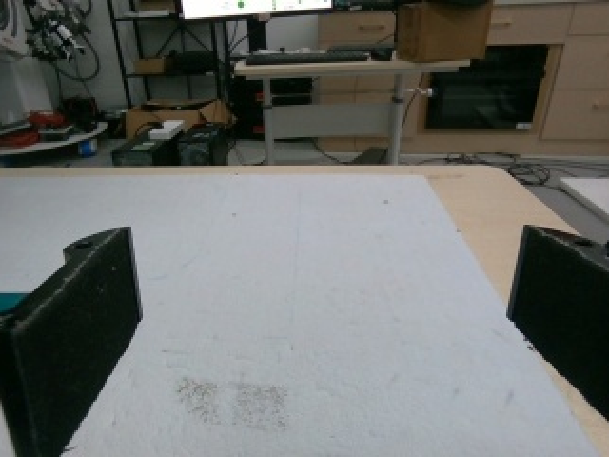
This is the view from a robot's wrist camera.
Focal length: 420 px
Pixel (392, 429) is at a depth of 17.3cm.
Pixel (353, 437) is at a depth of 17.0cm.
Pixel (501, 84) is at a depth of 262.4cm.
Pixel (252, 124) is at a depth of 300.7cm.
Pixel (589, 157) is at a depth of 270.7cm.
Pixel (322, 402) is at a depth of 18.4cm.
